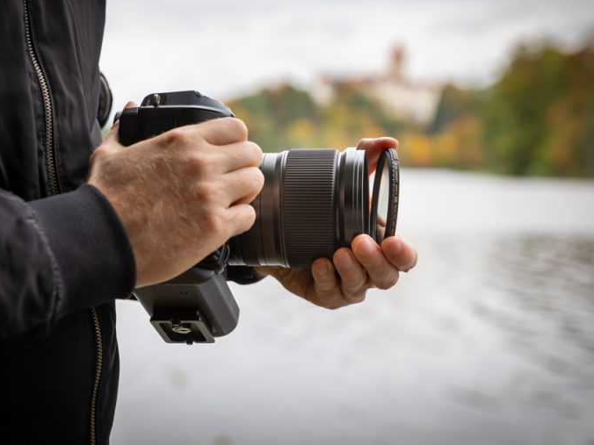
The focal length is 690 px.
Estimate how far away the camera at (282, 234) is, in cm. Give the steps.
Edges: (117, 115), (394, 233)
True span ≈ 29.7 cm
Span in pixels = √((394 − 117)² + (233 − 115)²) = 301 px
Distance from the camera = focal length × true span ÷ span in pixels = 690 × 29.7 ÷ 301 = 68.1 cm
